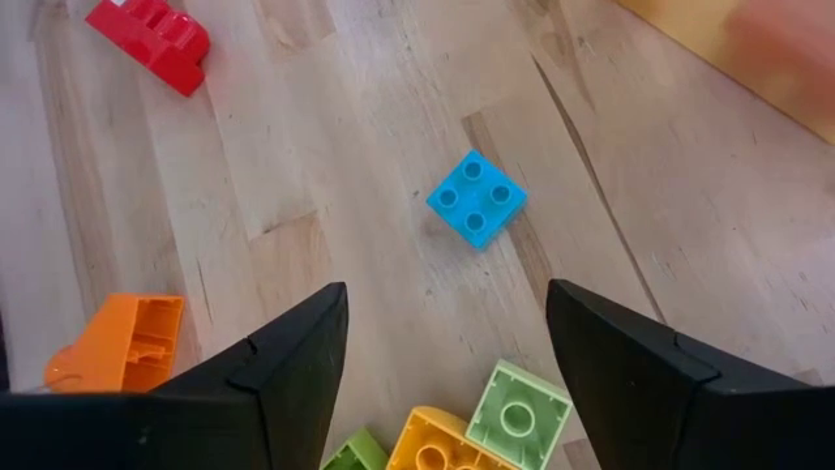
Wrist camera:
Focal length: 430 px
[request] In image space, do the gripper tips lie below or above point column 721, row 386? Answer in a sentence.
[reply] In the frame, the gripper tips are above point column 721, row 386.
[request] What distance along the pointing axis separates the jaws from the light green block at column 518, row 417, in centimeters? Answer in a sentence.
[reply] The light green block at column 518, row 417 is 3.6 centimetres ahead.
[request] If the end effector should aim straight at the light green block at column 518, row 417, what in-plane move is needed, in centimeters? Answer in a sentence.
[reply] Move 3.1 centimetres right and 7.2 centimetres down to align with the light green block at column 518, row 417.
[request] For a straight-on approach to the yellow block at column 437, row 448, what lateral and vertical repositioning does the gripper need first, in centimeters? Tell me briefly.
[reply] About 0.1 centimetres left and 8.7 centimetres down.
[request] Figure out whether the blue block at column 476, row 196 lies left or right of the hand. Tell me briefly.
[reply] Easy: right.
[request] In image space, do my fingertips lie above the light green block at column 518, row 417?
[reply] Yes.
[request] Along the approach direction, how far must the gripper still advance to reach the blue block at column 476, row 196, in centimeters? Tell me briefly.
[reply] Roughly 8.3 centimetres ahead of the tips.
